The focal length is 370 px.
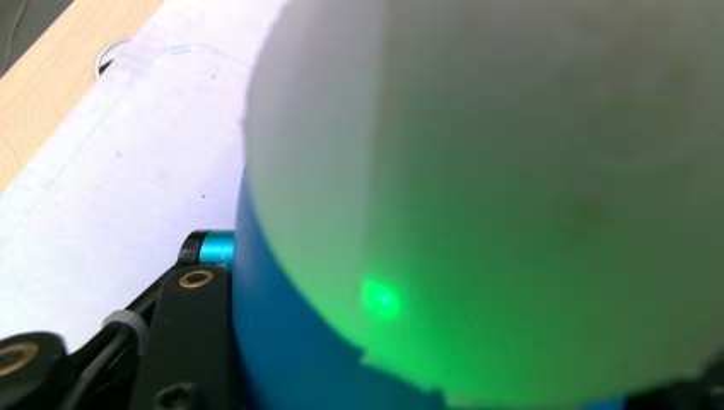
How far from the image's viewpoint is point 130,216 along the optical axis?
25.0 centimetres

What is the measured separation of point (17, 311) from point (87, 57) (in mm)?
197

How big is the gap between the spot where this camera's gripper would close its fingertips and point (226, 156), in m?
0.187

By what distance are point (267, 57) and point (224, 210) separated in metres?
0.123

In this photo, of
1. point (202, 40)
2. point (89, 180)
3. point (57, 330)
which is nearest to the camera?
point (57, 330)

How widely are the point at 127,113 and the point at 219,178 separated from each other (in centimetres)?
9.0

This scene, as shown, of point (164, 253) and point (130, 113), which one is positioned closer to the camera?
point (164, 253)

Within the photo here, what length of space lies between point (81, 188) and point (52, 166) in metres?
0.029

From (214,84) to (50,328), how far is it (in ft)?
0.634

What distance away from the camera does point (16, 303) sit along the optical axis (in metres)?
0.233

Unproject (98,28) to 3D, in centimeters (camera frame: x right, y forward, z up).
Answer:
(-21.8, 30.3, 14.6)

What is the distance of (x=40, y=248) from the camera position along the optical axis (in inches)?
9.57

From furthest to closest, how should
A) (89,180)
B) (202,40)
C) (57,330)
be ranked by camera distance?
(202,40)
(89,180)
(57,330)

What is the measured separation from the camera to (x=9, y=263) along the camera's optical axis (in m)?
0.240

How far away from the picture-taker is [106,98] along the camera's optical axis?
0.901ft

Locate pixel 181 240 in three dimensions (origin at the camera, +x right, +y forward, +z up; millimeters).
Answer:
(-120, 245, -23)

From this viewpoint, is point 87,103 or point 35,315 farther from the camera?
point 87,103

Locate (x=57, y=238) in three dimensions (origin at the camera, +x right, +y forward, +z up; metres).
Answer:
(-0.204, 0.245, -0.022)

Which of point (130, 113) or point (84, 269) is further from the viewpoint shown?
point (130, 113)

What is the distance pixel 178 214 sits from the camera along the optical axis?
0.820 ft

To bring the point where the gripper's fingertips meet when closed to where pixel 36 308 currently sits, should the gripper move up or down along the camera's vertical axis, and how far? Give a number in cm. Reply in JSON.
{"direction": "down", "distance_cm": 5.8}

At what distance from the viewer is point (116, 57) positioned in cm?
28.5

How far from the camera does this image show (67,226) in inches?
9.74

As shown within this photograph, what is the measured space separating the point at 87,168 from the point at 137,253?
76 millimetres

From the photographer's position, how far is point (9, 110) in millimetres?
280

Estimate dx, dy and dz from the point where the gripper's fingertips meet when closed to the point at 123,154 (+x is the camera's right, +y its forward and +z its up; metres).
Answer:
(-0.180, 0.149, 0.043)
